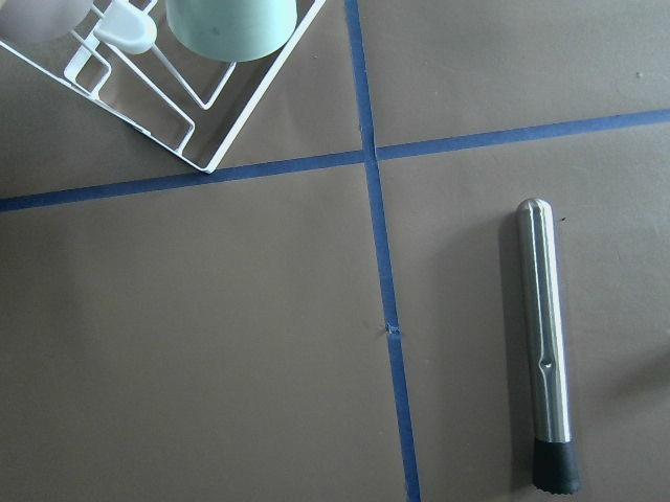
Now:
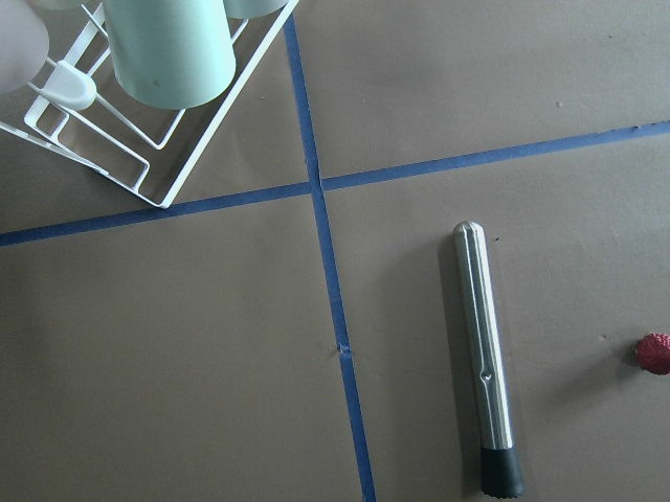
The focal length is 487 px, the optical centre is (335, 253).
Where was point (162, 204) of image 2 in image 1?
[207, 168]
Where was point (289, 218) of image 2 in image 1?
[340, 188]
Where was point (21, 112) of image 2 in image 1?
[61, 65]
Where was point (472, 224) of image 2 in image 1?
[539, 201]
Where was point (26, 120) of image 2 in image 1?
[66, 74]
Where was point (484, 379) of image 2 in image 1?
[543, 367]
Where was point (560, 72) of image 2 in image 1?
[642, 39]
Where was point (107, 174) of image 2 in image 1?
[149, 134]
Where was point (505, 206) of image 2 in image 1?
[573, 184]
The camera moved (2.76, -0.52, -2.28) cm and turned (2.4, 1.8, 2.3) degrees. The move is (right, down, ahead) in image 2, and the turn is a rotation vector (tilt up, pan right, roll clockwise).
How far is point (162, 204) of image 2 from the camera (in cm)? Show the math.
Same point in image 1: (207, 168)
Lens distortion: small
Without the rotation = (207, 168) rotated by (-2.4, -1.8, -2.3) degrees = (188, 194)
Disparity in x = 188 - 162 = 26 px
Pixels from centre = 188 - 335 = -147 px
Depth = (focal length * move right - pixels from centre * move ahead) / disparity = (487 * 2.76 - (-147) * (-2.28)) / 26 = (1344.12 - 335.16) / 26 = 1008.96 / 26 = 38.8 cm
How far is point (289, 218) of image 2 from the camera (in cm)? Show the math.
Same point in image 1: (340, 188)
Lens distortion: small
Without the rotation = (340, 188) rotated by (-2.4, -1.8, -2.3) degrees = (323, 209)
Disparity in x = 323 - 289 = 34 px
Pixels from centre = 323 - 335 = -12 px
Depth = (focal length * move right - pixels from centre * move ahead) / disparity = (487 * 2.76 - (-12) * (-2.28)) / 34 = (1344.12 - 27.36) / 34 = 1316.76 / 34 = 38.7 cm
